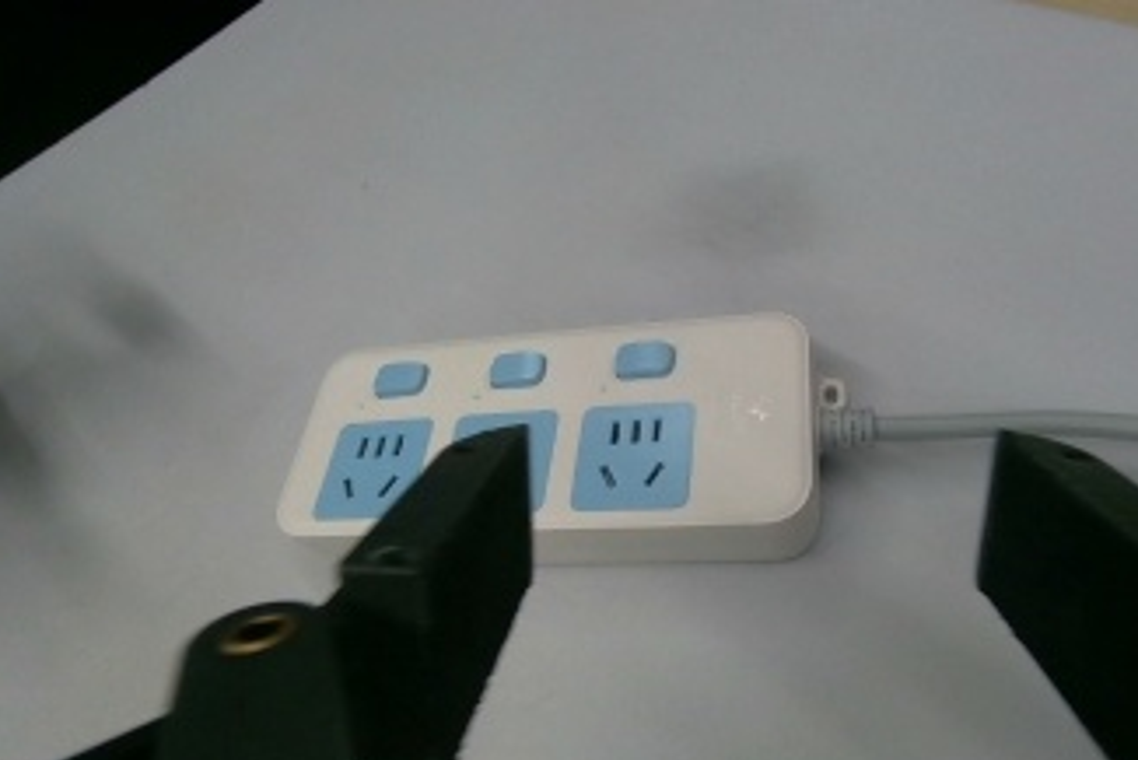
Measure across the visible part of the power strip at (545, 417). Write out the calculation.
Actual size ≈ 7.3 cm
Edges: (544, 335), (549, 562)
Size in pixels = sqrt((549 - 544)^2 + (562 - 335)^2) = 227 px
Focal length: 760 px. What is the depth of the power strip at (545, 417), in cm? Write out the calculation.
Distance from the camera = focal length * actual size / size in pixels = 760 * 7.3 / 227 = 24.4 cm
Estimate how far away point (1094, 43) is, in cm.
30.1
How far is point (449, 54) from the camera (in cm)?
41.1
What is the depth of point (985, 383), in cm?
23.6
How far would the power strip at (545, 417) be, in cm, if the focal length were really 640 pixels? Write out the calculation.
Distance from the camera = focal length * actual size / size in pixels = 640 * 7.3 / 227 = 20.6 cm
